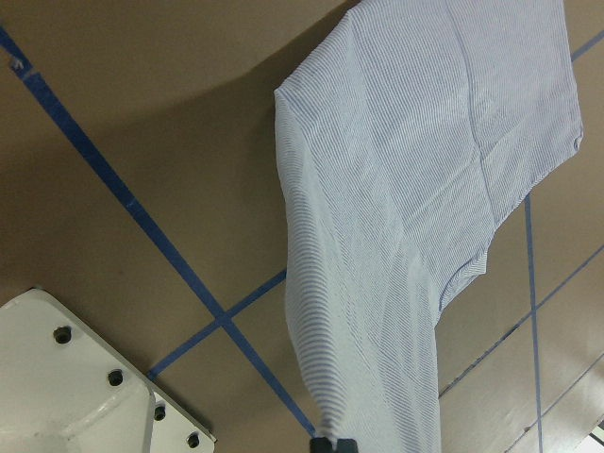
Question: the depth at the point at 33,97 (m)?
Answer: 0.254 meters.

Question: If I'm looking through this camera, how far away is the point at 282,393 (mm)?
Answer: 477 millimeters.

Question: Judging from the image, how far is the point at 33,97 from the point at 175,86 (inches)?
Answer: 3.3 inches.

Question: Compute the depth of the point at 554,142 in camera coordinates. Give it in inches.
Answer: 21.0 inches.

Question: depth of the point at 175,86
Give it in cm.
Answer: 29.2 centimeters.

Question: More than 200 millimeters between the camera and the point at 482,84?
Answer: Yes.

